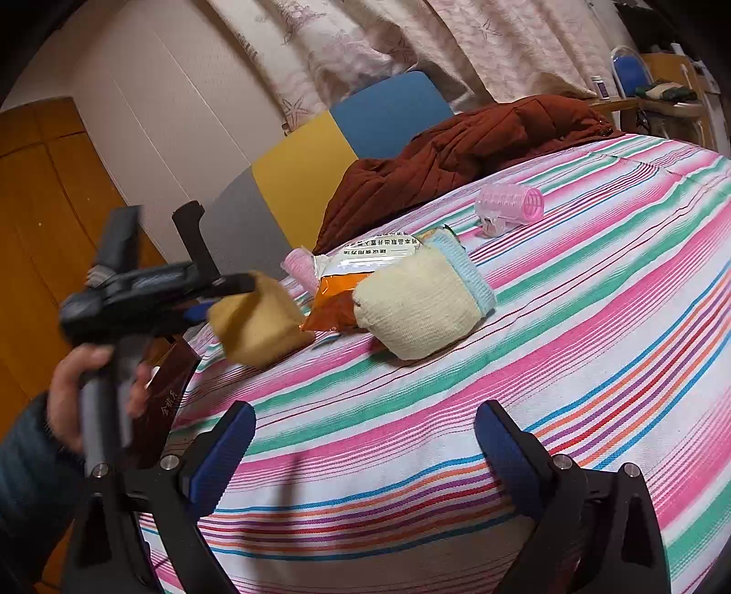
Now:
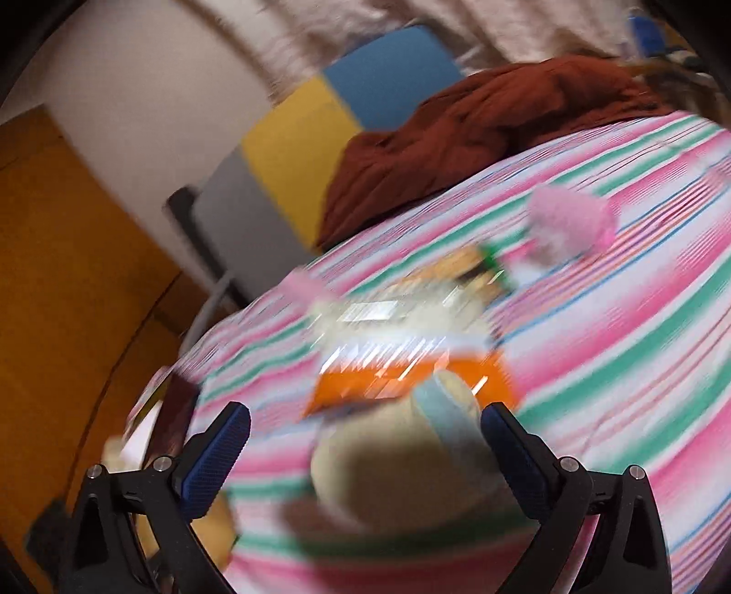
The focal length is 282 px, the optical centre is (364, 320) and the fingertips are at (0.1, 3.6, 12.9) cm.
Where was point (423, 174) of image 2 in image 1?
[407, 189]
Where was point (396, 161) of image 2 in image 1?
[386, 179]
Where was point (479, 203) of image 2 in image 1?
[448, 208]
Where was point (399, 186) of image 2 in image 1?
[387, 199]
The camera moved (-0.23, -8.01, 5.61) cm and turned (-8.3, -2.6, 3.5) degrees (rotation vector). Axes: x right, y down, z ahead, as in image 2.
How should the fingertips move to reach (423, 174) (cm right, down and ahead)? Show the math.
Same point in image 1: (407, 189)
Lens distortion: significant, but it mostly cancels in the depth
Corrected for the turn = (407, 189) rotated by (8.3, 2.6, -3.5) degrees = (414, 131)
Disparity in y = 131 - 174 = -43 px
Pixels from centre = 131 - 320 = -189 px
Depth = (focal length * move down - pixels from centre * move ahead) / disparity = (282 * (-8.01) - (-189) * 5.61) / (-43) = (-2258.82 - (-1060.29)) / (-43) = -1198.53 / (-43) = 27.9 cm
Right of the camera: about 6.6 cm
Down from the camera: about -16.3 cm
Offset = (right, down, depth) - fingertips = (6.6, -16.3, 27.9) - (0.1, 3.6, 12.9) = (6.5, -19.9, 15.0) cm
Between the fingers? no
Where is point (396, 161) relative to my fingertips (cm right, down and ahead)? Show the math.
Same point in image 1: (386, 179)
Lens distortion: significant, but it mostly cancels in the depth
Corrected for the turn = (386, 179) rotated by (8.3, 2.6, -3.5) degrees = (391, 121)
Disparity in y = 121 - 161 = -40 px
Pixels from centre = 121 - 320 = -199 px
Depth = (focal length * move down - pixels from centre * move ahead) / disparity = (282 * (-8.01) - (-199) * 5.61) / (-40) = (-2258.82 - (-1116.39)) / (-40) = -1142.43 / (-40) = 28.6 cm
Right of the camera: about 3.7 cm
Down from the camera: about -18.4 cm
Offset = (right, down, depth) - fingertips = (3.7, -18.4, 28.6) - (0.1, 3.6, 12.9) = (3.6, -22.0, 15.7) cm
Between the fingers? no
